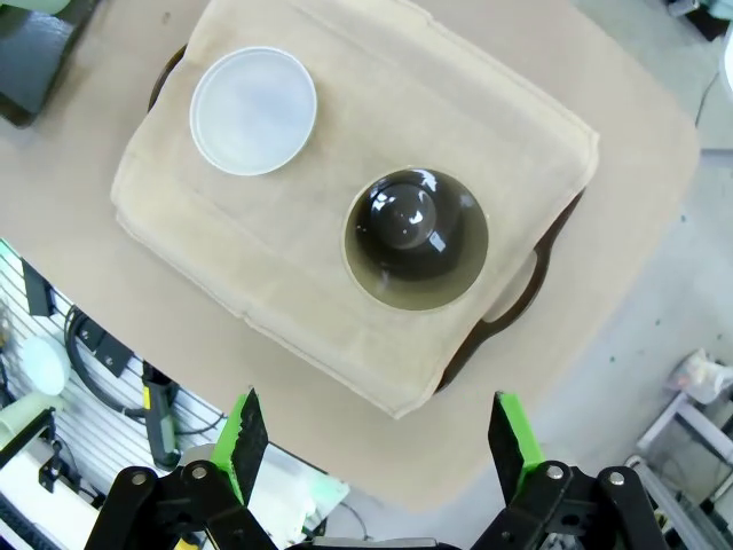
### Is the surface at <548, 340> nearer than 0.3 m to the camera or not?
Nope.

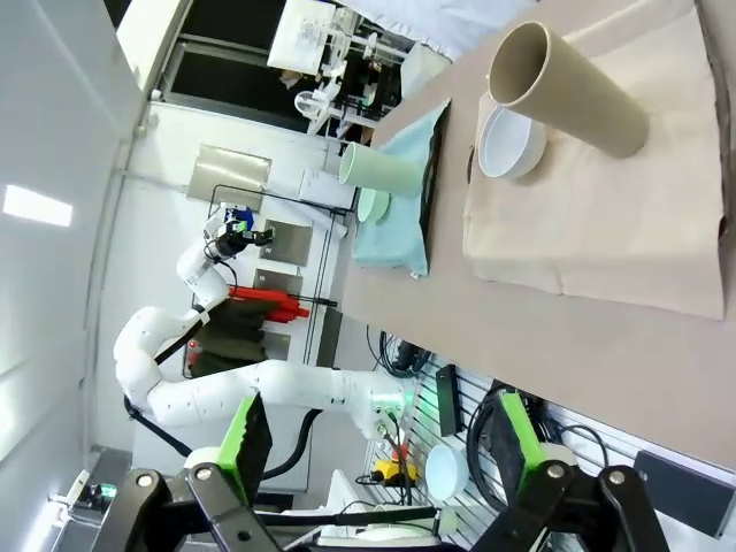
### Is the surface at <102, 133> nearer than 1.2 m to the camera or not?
Nope.

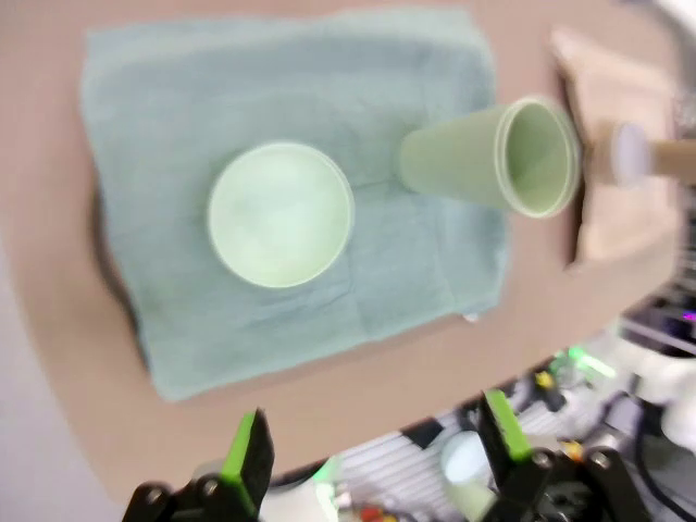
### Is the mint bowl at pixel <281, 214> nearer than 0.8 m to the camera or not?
Yep.

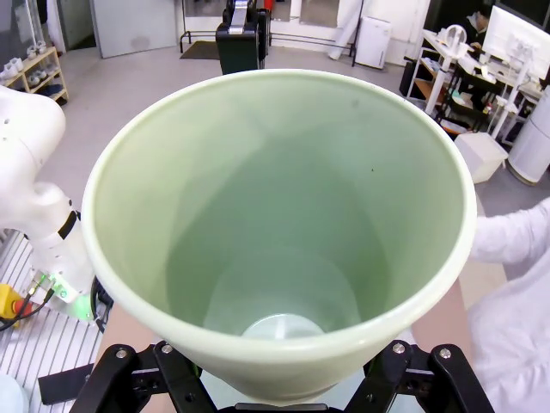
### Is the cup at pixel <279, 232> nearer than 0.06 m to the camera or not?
Nope.

